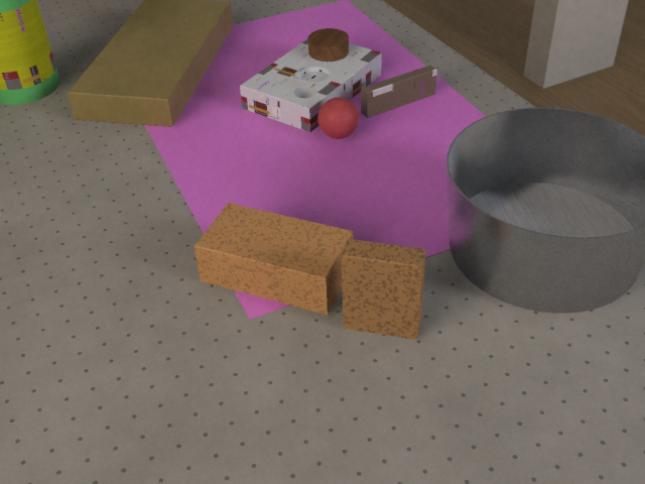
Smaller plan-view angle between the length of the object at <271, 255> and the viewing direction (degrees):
67
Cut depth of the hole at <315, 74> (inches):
0.2
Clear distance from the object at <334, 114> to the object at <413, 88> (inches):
0.7
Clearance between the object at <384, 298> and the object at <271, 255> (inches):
0.4
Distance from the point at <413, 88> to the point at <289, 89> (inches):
4.2
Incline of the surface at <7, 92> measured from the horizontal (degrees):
89
